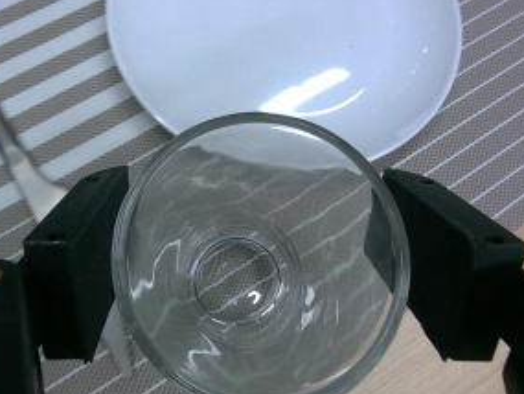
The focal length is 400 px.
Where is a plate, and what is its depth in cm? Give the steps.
Position in the image: (318, 41)
Edge pixels: (116, 60), (458, 60)
Size in the image = 458 - 116 = 342 px
Actual size ≈ 18.7 cm
Depth = focal length * actual size / size in the image = 400 * 18.7 / 342 = 21.9 cm
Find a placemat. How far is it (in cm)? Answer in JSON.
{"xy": [510, 146], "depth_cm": 22.5}
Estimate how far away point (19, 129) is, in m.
0.217
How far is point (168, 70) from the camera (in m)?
0.217
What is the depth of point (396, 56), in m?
0.226
